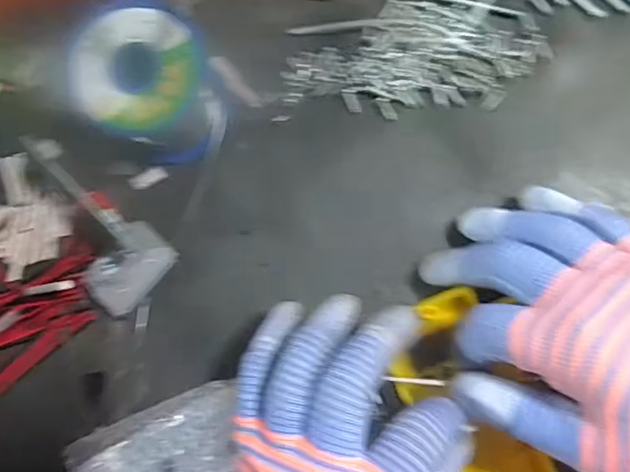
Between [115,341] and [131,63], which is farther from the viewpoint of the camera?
[115,341]

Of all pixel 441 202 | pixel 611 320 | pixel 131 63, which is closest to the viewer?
pixel 611 320

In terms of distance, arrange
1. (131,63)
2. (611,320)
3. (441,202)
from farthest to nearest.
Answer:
1. (441,202)
2. (131,63)
3. (611,320)

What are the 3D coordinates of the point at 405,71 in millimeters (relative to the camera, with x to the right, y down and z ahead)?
(50, -91, 309)

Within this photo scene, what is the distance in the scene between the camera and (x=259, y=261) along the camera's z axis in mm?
302

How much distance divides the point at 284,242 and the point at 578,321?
15.1cm

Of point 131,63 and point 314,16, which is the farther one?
point 314,16

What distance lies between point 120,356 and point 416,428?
167mm

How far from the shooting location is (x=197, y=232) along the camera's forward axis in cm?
30.4

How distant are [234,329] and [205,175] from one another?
3.47 inches

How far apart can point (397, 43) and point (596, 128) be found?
11.7 cm

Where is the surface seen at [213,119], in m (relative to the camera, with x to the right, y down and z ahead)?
(-0.058, -0.067, 0.313)

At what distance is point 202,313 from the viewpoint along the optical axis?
297 millimetres

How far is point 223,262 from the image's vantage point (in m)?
0.302

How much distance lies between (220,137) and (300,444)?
173 millimetres

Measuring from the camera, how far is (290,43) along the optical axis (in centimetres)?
31.7

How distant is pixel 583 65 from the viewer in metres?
0.305

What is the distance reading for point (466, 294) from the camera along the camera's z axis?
0.267m

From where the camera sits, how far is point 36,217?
31.7 centimetres

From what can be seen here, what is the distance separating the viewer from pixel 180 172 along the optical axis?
1.019 ft

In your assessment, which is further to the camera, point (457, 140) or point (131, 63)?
point (457, 140)

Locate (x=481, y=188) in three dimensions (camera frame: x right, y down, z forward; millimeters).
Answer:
(88, -25, 297)

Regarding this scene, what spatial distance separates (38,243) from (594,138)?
31.7cm
